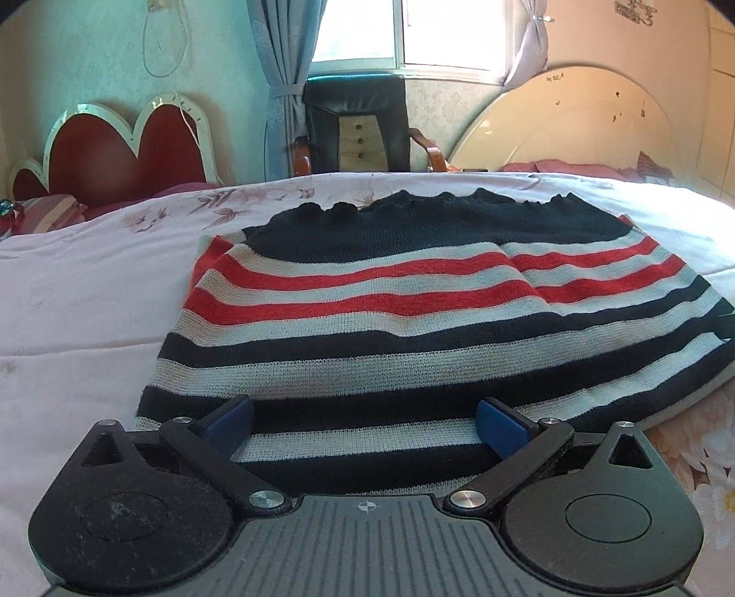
Q1. Which of these is closer to the viewer: the surface at 358,235 or the surface at 414,160? Answer in a sentence.
A1. The closer one is the surface at 358,235.

Q2. How far away does the surface at 390,259 sit from the point where this was shot? A rough figure will do. Tell me briefly.
A2. Somewhere near 245 millimeters.

Q3. Farther one, the surface at 395,76 or the surface at 467,211? Answer in a sentence.
A3. The more distant is the surface at 395,76.

Q4. Which one is closer up, the surface at 496,246 or the surface at 304,373? Answer in a sentence.
A4. The nearer one is the surface at 304,373.

Q5. Tell me how far it is between the surface at 467,211 and the surface at 496,246. A rough figure will do. Tell me briefly.
A5. Around 85 millimeters.

Q6. Distance of the surface at 304,373 relative to the surface at 395,76? A rough figure will do. Answer in a sentence.
A6. It's about 1550 millimeters.

